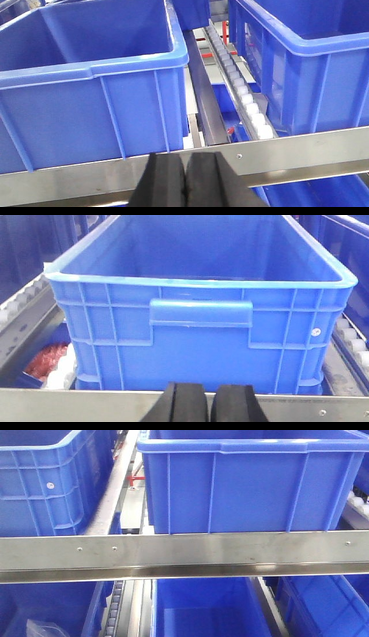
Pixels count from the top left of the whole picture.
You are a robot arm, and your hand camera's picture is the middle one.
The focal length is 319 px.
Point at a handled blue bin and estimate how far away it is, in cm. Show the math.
Location: (200, 305)
Opposite edges: (54, 294), (345, 300)
Size in the image = √((345 − 54)² + (300 − 294)²) = 291 px
Actual size ≈ 30.2 cm
Distance = focal length × actual size ÷ size in the image = 319 × 30.2 ÷ 291 = 33.1 cm
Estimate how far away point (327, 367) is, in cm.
43.5
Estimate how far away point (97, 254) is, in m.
0.462
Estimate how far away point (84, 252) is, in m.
0.412
